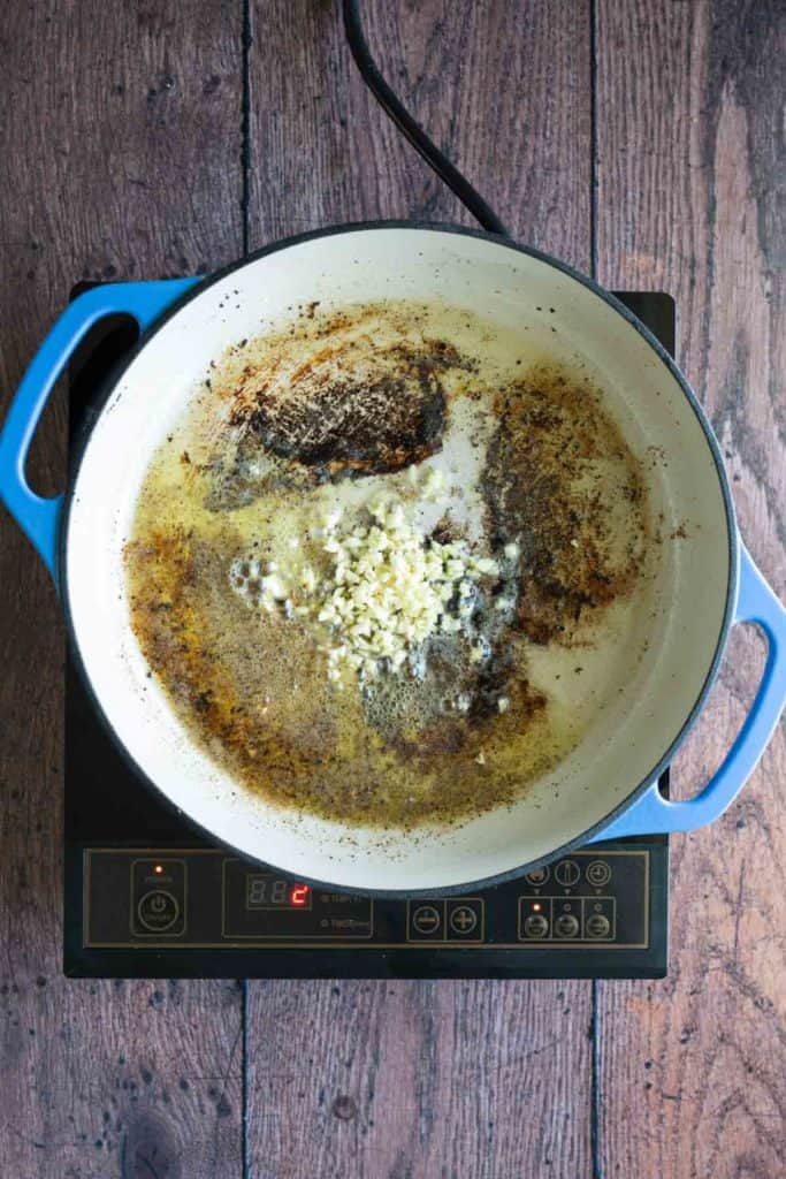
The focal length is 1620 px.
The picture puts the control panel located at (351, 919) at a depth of 30.2 in.
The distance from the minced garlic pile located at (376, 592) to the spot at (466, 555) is 1.9 in.
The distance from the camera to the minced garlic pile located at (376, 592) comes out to 30.2 in.
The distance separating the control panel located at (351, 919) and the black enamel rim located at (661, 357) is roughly 11.7 in.
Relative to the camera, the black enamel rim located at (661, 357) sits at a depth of 28.6 in.
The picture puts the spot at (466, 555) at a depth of 30.7 in.
